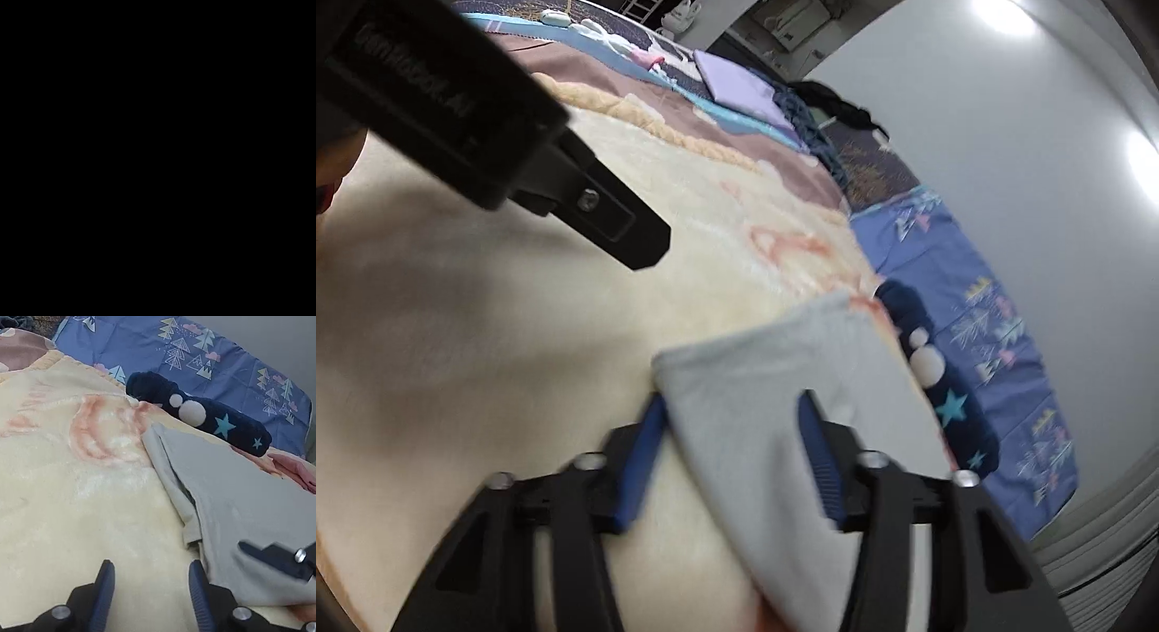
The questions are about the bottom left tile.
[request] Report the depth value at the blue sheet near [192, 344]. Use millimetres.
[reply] The depth is 1114 millimetres.
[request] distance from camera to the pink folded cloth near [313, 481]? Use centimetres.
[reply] Looks like 56.4 centimetres.
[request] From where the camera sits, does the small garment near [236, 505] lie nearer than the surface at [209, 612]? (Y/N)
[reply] N
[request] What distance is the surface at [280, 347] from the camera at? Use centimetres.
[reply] Approximately 130.8 centimetres.
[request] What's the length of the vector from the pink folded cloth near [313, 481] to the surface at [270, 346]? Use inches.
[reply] 45.4 inches
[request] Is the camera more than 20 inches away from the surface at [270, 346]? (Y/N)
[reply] Y
